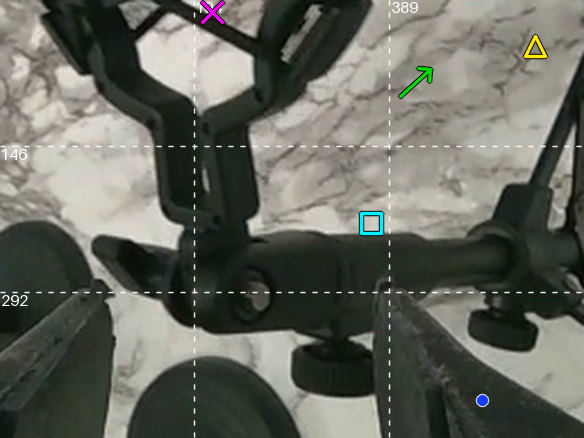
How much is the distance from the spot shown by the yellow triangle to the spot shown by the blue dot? 26.3 cm
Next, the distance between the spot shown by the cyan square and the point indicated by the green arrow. 6.9 cm
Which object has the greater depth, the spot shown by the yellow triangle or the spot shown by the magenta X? the spot shown by the magenta X
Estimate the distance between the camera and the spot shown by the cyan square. 38.1 cm
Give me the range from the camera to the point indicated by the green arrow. 36.2 cm
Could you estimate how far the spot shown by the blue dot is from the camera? 9.6 cm
